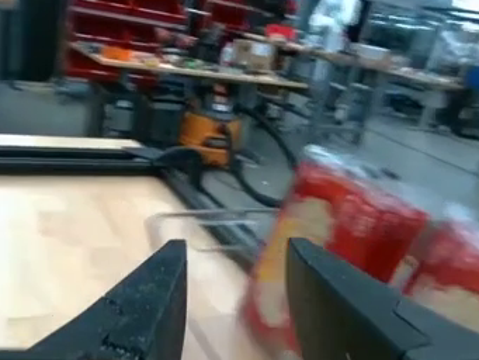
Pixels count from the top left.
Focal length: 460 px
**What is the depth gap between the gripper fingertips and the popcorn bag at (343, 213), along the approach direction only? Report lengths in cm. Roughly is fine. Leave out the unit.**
21

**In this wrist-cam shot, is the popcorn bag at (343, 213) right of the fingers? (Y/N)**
Y

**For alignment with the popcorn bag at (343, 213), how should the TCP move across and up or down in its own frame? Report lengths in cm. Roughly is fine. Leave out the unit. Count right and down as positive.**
(10, 9)

